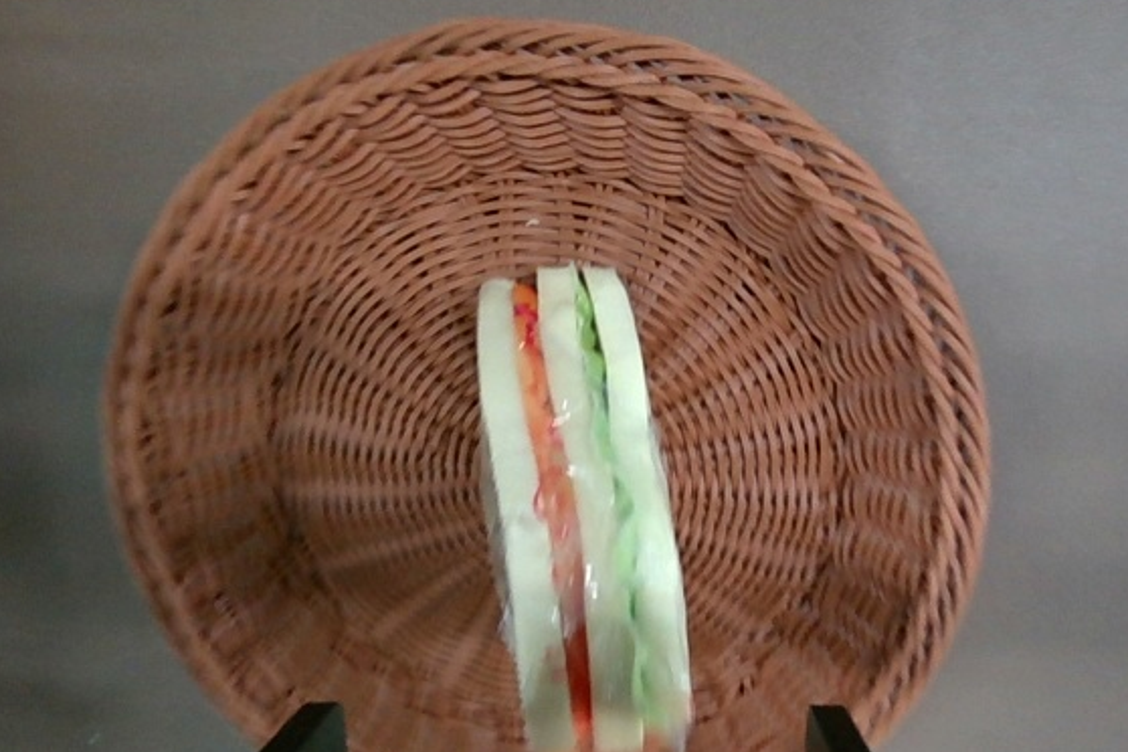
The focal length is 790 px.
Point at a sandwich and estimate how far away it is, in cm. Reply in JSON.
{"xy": [579, 504], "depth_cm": 21.7}
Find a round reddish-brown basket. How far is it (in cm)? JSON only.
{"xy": [292, 395], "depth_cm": 29.3}
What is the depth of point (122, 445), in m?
0.258
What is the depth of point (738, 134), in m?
0.219
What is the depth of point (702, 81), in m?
0.220
